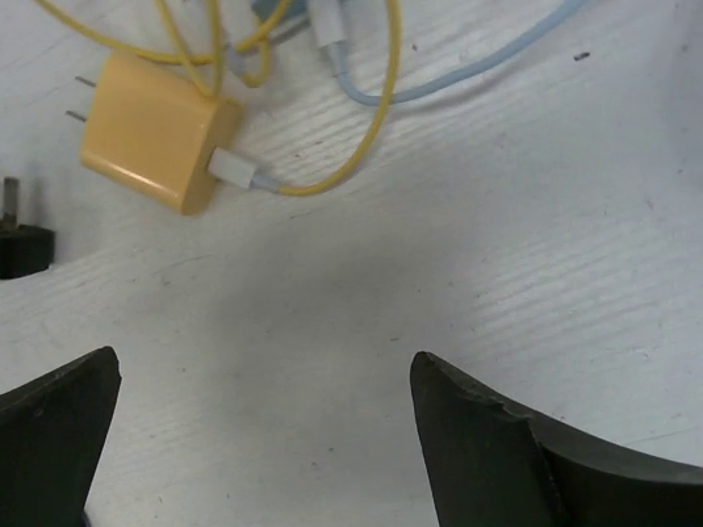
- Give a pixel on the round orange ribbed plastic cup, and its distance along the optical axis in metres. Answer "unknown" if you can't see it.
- unknown
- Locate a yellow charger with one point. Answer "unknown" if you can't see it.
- x=157, y=132
